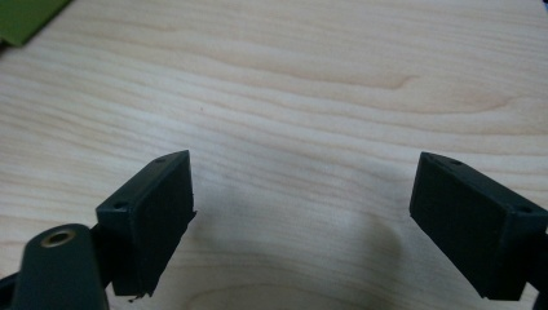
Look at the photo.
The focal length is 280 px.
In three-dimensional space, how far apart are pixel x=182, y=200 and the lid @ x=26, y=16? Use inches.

5.7

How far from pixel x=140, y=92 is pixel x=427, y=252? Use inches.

5.6

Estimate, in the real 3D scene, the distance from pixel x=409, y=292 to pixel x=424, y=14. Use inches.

6.6

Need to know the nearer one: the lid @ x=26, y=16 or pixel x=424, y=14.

lid @ x=26, y=16

